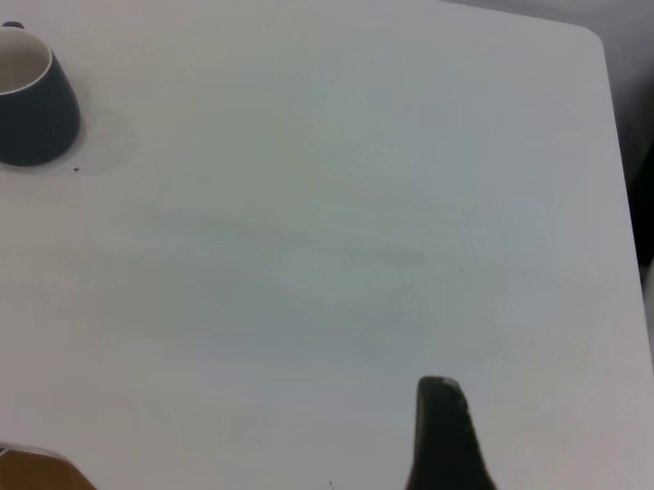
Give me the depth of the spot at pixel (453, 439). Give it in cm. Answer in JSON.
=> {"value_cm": 10.0}
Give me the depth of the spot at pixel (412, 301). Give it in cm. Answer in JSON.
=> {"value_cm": 51.8}
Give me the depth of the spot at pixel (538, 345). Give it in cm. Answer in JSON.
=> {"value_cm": 51.1}
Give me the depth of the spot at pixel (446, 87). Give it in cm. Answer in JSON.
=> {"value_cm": 63.8}
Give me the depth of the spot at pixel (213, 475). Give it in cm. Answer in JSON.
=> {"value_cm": 43.9}
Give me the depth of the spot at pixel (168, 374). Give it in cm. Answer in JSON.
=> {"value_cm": 46.9}
